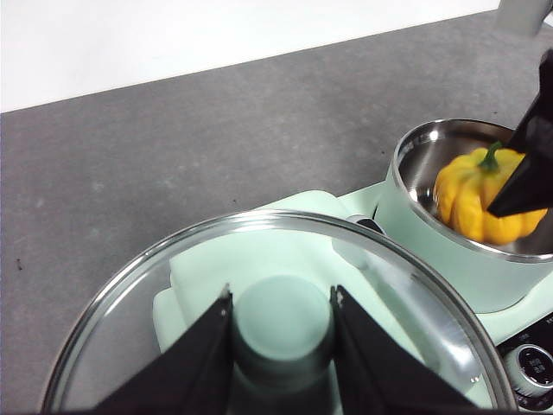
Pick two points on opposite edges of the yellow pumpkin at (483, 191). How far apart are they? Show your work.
True size ≈ 8.0 cm
Edges: (468, 154), (504, 243)
Size in pixels = √((504 - 468)² + (243 - 154)²) = 96 px
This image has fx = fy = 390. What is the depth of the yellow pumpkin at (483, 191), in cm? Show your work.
Distance from the camera = focal length · true size / size in pixels = 390 · 8.0 / 96 = 32.5 cm
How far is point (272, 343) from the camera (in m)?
0.10
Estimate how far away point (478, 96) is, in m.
0.65
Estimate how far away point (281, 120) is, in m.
0.58
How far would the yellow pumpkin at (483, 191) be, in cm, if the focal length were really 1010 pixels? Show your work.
Distance from the camera = focal length · true size / size in pixels = 1010 · 8.0 / 96 = 84.2 cm
